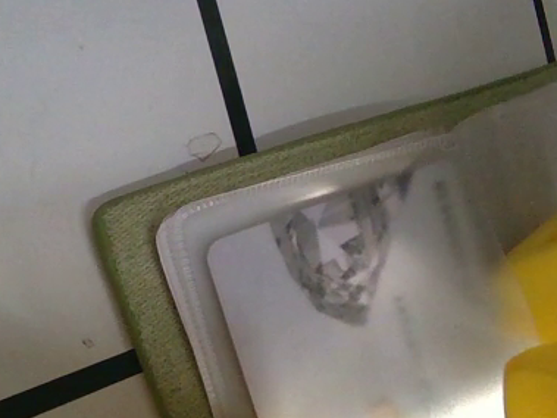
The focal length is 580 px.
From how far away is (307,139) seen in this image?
0.110 meters

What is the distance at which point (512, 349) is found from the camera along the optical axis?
0.120 meters

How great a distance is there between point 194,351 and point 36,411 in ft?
0.082

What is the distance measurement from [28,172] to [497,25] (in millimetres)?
118

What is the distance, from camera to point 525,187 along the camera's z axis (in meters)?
0.137

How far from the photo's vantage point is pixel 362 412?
10.0 centimetres

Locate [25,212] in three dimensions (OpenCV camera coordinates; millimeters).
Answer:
(-36, 0, 81)

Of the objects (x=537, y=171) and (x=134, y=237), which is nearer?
(x=134, y=237)

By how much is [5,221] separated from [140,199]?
0.066 feet

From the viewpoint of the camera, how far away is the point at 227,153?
101mm

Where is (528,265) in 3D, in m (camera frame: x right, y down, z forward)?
(0.048, 0.011, 0.116)

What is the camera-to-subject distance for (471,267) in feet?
0.387

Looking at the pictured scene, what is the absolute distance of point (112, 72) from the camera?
0.091 m

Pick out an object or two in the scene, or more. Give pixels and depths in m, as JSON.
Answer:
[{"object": "translucent sleeve", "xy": [185, 274], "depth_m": 0.093}]

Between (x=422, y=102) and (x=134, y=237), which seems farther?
(x=422, y=102)

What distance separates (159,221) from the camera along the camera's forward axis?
0.091m

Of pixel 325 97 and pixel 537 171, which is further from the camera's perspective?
pixel 537 171

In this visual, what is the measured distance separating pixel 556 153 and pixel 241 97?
0.084 metres
